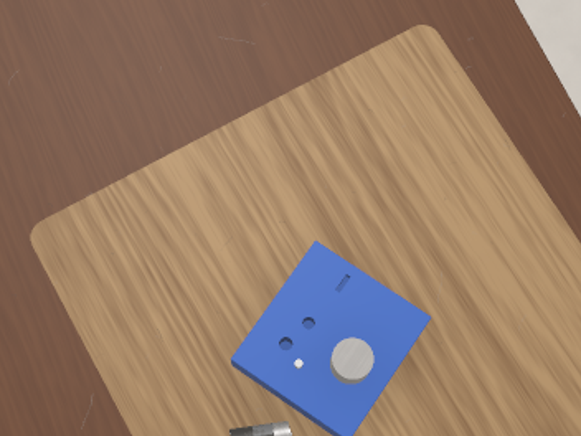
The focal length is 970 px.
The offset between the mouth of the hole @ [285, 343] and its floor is 18 mm.
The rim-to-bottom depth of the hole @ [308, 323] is 14 mm.
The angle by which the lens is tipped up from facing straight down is 18 deg.
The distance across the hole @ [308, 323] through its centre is 11 mm.
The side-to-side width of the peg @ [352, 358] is 34 mm.
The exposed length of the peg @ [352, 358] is 27 mm.
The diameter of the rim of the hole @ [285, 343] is 12 mm.
